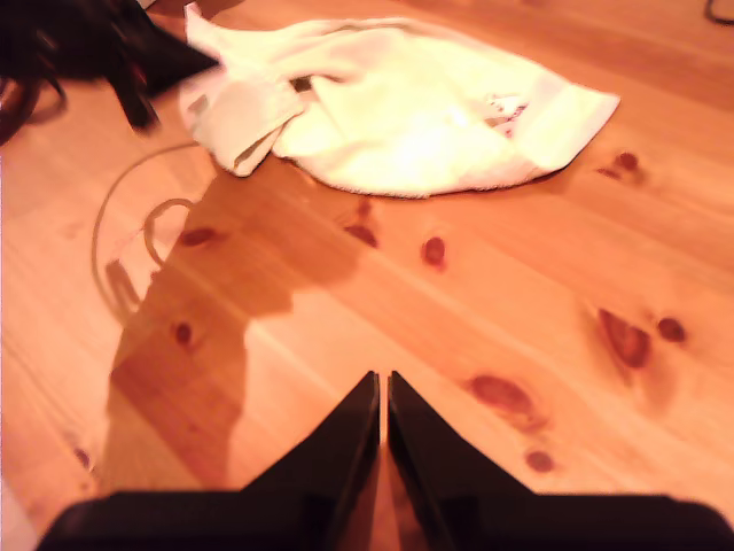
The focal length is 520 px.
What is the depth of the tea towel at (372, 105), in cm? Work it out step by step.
True size: about 36.4 cm
Endpoints: (181, 92), (607, 121)
Apparent size = sqrt((607 - 181)^2 + (121 - 92)^2) = 427 px
Depth = focal length * true size / apparent size = 520 * 36.4 / 427 = 44.3 cm
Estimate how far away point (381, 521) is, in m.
0.28
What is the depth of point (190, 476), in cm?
31.8
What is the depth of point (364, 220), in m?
0.39
